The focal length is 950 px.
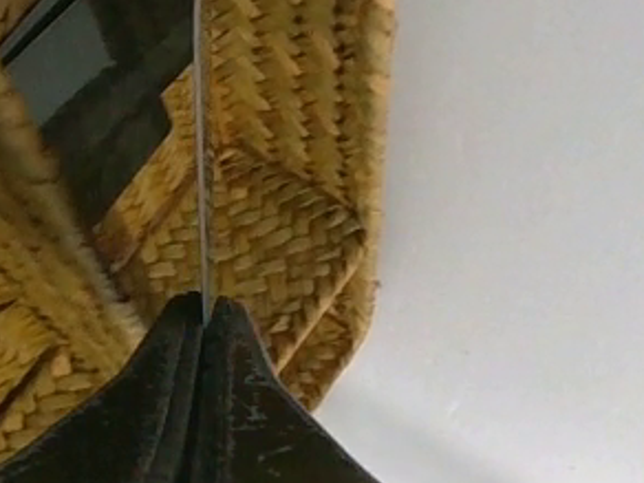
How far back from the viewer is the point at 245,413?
9.7 cm

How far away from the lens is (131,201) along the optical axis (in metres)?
0.278

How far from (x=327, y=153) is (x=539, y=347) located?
0.129 metres

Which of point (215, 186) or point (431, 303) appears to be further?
point (431, 303)

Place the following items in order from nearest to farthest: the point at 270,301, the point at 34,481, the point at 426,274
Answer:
the point at 34,481, the point at 270,301, the point at 426,274

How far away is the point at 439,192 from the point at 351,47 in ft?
0.363

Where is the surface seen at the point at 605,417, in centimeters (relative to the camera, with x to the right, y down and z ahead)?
(10.5, 6.6, 36.6)

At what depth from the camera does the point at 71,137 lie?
224 mm

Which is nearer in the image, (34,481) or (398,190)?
(34,481)

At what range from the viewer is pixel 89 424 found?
92mm

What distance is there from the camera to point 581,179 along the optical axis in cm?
27.0

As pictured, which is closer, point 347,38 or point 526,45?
point 347,38

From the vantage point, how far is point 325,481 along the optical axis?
0.266ft

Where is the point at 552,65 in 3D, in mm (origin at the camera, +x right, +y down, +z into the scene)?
(58, -44, 243)

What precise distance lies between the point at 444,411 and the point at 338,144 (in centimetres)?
22.0

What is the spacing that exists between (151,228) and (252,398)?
0.656ft

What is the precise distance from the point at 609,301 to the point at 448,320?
0.274ft

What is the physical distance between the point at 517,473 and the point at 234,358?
0.368 m

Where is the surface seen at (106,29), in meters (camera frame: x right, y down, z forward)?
(-0.048, -0.048, 0.209)

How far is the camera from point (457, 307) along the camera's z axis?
0.367 metres

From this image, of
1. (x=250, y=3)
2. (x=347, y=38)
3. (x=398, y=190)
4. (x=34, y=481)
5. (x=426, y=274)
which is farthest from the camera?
(x=426, y=274)

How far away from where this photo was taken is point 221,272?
0.956 feet

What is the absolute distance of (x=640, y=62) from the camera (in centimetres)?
22.7
